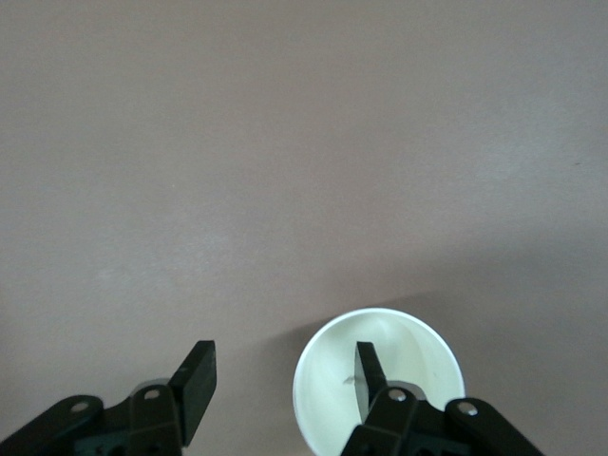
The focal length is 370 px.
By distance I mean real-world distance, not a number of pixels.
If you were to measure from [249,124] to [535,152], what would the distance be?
0.203 metres

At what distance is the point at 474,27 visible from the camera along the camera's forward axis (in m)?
0.266

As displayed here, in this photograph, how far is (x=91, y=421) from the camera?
0.337ft

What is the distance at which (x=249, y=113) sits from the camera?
268mm

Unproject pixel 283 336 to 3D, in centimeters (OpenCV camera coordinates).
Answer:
(-1.6, 7.2, 25.3)

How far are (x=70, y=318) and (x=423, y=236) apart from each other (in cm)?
25.6

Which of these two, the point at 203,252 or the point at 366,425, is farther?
the point at 203,252

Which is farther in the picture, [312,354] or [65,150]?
[65,150]

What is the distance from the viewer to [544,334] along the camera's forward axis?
0.244 m

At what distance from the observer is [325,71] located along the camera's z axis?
26.8 cm

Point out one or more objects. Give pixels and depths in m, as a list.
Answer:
- cup (328, 381): 0.239 m

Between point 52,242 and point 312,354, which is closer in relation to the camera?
point 312,354

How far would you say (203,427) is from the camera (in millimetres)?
250

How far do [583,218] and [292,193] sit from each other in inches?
7.92

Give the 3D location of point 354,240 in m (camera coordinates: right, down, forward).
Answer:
(0.033, 0.006, 0.256)

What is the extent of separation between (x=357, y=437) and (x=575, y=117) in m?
0.276

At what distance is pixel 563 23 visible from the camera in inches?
10.35

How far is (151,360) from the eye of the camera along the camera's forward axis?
0.256 metres
